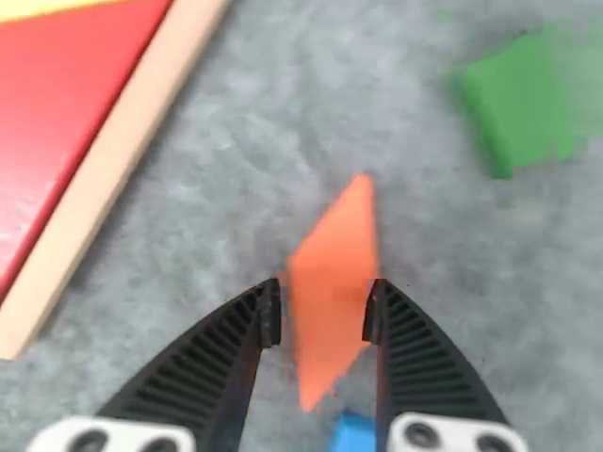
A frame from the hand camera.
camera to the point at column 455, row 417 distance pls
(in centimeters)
8 cm
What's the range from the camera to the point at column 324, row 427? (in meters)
0.14 m
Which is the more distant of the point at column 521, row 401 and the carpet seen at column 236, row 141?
The point at column 521, row 401
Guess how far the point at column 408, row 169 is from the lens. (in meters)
0.13 m
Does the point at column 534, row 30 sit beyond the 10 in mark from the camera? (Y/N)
N
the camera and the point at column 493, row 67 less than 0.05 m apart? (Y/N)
N
